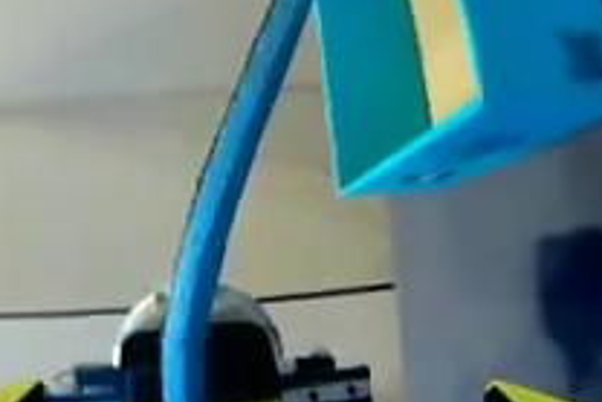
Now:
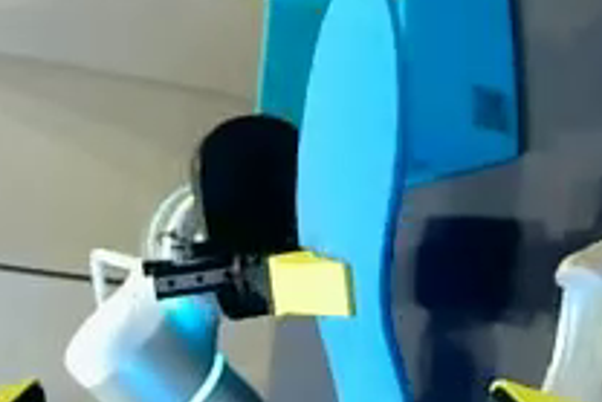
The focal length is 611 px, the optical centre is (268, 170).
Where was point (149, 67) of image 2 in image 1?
[225, 77]
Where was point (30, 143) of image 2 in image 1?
[119, 180]
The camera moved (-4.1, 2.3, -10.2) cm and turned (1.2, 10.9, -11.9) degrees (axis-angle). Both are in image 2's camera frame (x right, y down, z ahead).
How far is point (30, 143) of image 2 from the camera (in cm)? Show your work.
Same point in image 1: (119, 180)
Lens distortion: too large to triangulate
Estimated depth ≈ 177.5 cm
